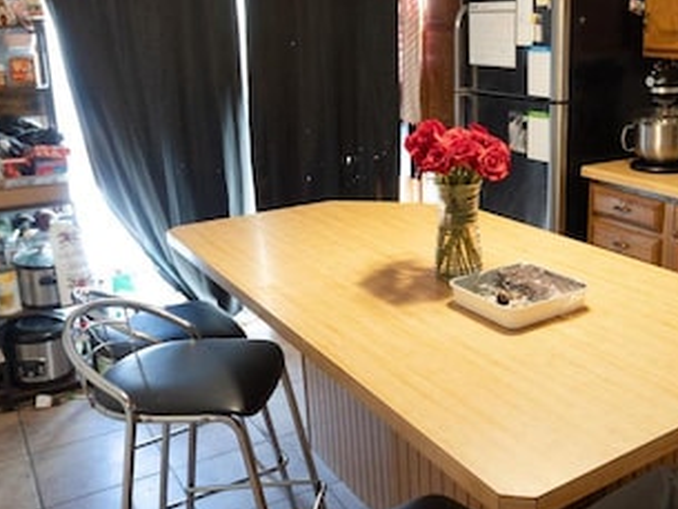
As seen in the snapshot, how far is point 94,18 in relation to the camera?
341cm

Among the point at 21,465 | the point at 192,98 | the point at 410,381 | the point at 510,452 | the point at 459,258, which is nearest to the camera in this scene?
the point at 510,452

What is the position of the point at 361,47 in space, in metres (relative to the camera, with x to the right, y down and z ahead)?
(0.13, -1.09, 3.95)

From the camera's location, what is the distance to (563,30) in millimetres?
2891

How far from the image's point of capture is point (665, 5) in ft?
9.41

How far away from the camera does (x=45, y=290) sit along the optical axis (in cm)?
323

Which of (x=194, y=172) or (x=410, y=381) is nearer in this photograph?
(x=410, y=381)

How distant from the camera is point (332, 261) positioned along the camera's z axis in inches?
78.5

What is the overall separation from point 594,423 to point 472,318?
0.46 m

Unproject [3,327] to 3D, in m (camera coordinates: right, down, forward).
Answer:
(-1.30, 0.28, 3.31)

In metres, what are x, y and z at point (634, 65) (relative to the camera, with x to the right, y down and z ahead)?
(1.29, -0.83, 3.08)

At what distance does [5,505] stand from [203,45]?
6.75ft

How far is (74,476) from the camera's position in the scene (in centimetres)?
281

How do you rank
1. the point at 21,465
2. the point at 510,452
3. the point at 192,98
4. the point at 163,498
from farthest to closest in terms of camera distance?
the point at 192,98 > the point at 21,465 > the point at 163,498 > the point at 510,452

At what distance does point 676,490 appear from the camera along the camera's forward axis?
1563mm

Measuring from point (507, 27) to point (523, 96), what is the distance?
308mm

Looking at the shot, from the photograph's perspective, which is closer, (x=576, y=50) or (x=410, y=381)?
(x=410, y=381)

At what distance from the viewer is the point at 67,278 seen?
10.6 ft

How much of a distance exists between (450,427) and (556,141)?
215cm

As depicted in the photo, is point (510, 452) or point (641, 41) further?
point (641, 41)

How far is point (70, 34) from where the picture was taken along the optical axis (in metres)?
3.40

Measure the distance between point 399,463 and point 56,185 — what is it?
1.89 m

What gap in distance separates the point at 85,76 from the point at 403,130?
1.66 metres
